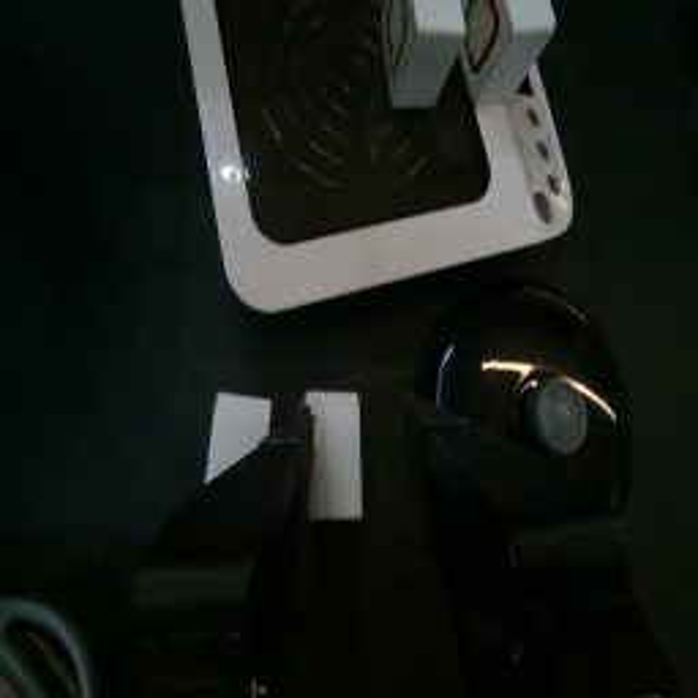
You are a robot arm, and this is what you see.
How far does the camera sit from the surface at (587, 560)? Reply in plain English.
I'd estimate 0.072 meters.
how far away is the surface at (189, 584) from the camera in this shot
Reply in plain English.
0.070 meters or so.
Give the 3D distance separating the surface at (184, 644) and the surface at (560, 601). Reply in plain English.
Roughly 0.063 meters.
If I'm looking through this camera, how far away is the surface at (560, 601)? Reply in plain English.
It's about 0.071 meters away.
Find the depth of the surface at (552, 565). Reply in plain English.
Around 0.071 meters.
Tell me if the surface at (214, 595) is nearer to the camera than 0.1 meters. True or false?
true
